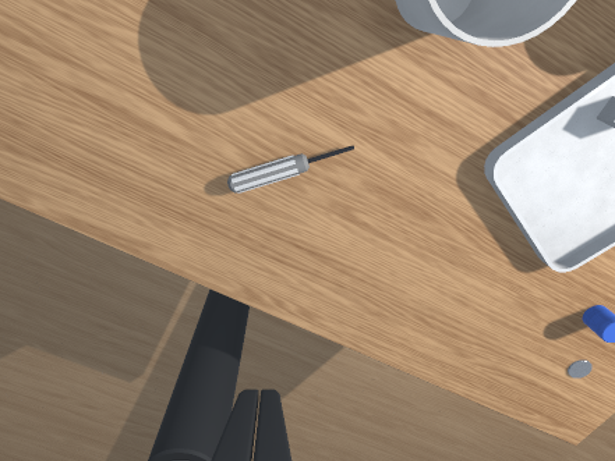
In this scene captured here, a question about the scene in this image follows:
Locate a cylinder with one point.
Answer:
(605, 323)

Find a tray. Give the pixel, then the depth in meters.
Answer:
(585,167), 0.339 meters

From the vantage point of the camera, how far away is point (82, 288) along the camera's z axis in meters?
1.351

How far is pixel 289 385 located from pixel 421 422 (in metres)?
0.616

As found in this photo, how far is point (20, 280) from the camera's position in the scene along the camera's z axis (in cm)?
132.8

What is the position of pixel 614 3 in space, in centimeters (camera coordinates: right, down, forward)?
(23.2, -17.2, 28.9)

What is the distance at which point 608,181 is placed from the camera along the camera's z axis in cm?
34.6

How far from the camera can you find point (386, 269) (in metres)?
0.379

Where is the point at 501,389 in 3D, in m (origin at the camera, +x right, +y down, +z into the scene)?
(0.224, 0.183, 0.451)

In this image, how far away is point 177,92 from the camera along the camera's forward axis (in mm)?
303

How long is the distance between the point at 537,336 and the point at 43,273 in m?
1.475

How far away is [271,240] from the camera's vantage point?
1.184 feet

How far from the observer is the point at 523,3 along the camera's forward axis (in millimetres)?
225

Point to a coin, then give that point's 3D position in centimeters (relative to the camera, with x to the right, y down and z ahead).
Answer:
[579, 368], at (30.5, 15.5, 43.9)

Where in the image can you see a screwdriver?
(275,170)

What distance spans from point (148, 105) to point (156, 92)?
1.3 cm

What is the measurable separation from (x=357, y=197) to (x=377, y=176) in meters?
0.025

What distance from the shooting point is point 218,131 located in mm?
317
